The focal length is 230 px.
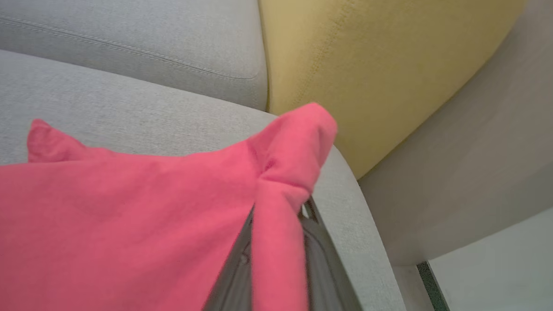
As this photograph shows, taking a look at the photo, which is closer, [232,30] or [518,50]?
[518,50]

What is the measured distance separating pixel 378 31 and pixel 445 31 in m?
0.10

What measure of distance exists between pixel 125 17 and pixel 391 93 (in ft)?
1.49

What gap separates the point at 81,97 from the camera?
217mm

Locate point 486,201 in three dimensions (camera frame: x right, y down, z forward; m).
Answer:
(0.366, 0.080, 0.379)

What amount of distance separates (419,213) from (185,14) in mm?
607

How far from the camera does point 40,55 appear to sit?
1.083 feet

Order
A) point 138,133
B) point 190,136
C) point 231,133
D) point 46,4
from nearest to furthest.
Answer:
point 138,133
point 190,136
point 231,133
point 46,4

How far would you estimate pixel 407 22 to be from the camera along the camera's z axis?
32.3 cm

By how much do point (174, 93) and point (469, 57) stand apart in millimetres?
449

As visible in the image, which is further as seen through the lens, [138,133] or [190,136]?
[190,136]

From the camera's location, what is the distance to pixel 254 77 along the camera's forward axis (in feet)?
1.50

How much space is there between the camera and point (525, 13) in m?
0.35

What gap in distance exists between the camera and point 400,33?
0.33m

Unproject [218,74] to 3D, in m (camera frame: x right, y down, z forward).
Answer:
(-0.101, -0.142, 0.414)

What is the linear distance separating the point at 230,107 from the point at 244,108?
0.075ft

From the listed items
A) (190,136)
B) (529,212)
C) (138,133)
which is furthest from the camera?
(529,212)

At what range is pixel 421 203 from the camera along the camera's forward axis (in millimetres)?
471

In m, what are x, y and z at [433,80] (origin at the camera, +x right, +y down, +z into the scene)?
(0.268, -0.129, 0.392)

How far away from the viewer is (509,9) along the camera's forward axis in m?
0.32

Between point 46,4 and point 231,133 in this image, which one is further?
point 46,4

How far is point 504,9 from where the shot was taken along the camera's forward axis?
32.0cm

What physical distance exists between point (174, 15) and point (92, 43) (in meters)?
0.15
